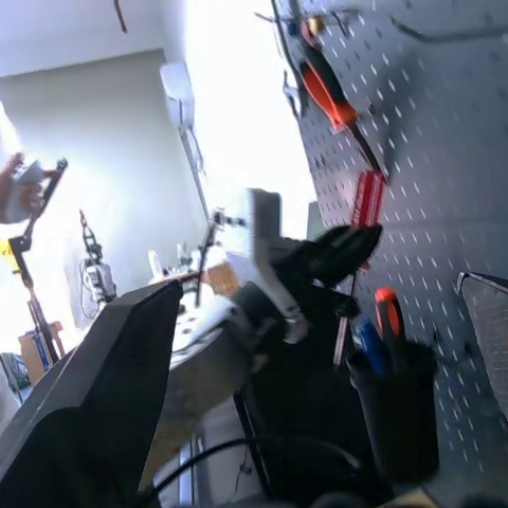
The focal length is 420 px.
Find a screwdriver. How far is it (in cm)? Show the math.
Position in the image: (389, 314)
Endpoints: (384, 287), (398, 370)
Size in the image = √((398 - 384)² + (370 - 287)²) = 84 px
Actual size ≈ 8.3 cm
Distance from the camera = focal length · actual size / size in the image = 420 · 8.3 / 84 = 41.5 cm
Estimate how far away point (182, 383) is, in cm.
24.7
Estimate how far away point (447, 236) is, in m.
0.36
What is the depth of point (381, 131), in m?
0.41
